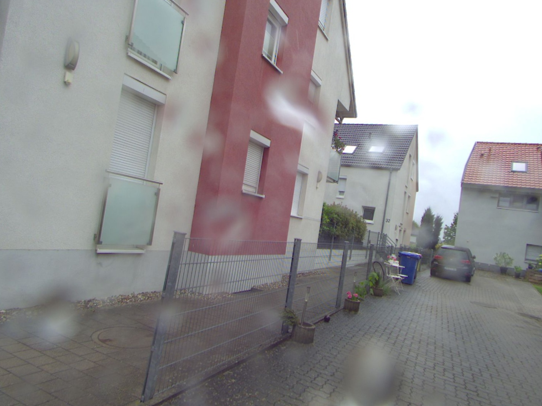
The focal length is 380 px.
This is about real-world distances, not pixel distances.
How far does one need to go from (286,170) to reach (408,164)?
72.2 feet

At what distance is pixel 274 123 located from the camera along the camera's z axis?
8749mm

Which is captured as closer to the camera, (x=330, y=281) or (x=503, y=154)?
(x=330, y=281)

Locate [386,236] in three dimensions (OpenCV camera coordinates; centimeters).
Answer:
(748, 212, 2439)

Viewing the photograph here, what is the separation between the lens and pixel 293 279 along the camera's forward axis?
34.9ft

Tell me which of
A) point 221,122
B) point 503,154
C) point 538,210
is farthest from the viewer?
point 503,154

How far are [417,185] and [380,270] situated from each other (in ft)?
84.7

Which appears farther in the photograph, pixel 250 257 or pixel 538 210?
pixel 538 210

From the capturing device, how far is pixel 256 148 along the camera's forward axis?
8452mm

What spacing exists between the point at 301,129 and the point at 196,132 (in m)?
3.62

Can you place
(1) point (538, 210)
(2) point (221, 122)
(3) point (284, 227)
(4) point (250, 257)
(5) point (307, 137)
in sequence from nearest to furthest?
(2) point (221, 122) < (4) point (250, 257) < (3) point (284, 227) < (5) point (307, 137) < (1) point (538, 210)

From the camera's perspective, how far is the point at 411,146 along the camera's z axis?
28.2m

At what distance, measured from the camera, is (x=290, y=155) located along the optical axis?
9615 millimetres

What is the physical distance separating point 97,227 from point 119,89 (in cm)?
197

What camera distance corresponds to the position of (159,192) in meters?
6.42

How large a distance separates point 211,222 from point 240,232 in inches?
37.0

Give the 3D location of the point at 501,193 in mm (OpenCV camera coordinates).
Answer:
(16121, -662, 26120)

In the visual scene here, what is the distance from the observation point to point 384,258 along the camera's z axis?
11.4m

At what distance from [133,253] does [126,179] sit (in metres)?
1.14

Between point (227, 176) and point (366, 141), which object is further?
point (366, 141)

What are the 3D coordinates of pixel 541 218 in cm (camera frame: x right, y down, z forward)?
(1789, 97, 2461)

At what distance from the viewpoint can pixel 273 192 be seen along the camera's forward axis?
902 centimetres

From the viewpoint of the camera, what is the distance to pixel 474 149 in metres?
30.6
